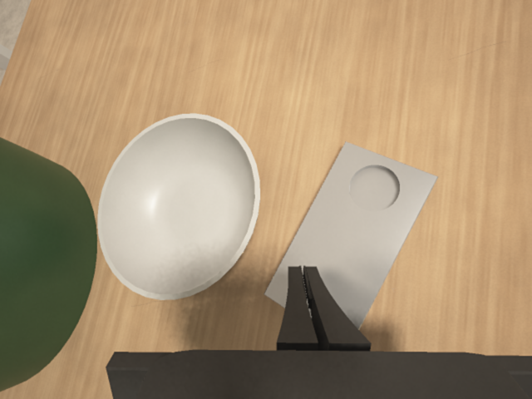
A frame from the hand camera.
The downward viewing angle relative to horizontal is 66°.
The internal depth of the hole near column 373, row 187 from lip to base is 0.004 metres.
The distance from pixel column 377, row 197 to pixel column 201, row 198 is 0.114 metres.
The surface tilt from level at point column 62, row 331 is 84°.
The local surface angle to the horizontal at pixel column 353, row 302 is 0°.
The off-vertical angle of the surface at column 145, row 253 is 41°.
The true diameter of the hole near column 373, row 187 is 0.027 metres.
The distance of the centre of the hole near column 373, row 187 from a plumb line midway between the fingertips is 0.056 metres.
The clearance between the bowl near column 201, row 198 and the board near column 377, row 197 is 0.023 metres.
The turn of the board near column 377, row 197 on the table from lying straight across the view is 60°.
